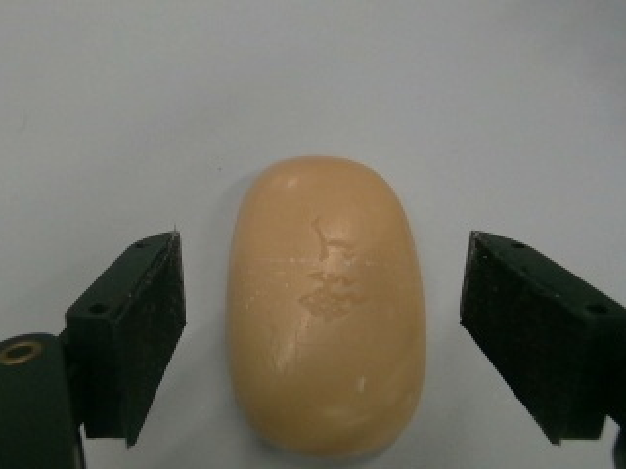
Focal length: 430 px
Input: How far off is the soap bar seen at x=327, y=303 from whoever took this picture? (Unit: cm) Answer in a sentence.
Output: Measured from the camera, the soap bar seen at x=327, y=303 is 11.5cm away.
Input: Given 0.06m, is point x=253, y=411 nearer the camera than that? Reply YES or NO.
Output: NO
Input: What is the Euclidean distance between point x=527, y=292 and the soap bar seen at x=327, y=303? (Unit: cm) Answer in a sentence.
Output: Going straight from point x=527, y=292 to the soap bar seen at x=327, y=303 covers 5.0cm.
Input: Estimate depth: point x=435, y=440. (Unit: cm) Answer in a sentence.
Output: The camera sees point x=435, y=440 at a depth of 12.6cm.
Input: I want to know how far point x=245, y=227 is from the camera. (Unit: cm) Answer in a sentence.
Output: From the lens, point x=245, y=227 is about 12.9cm away.
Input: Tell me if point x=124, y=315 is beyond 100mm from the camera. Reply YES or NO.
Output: NO
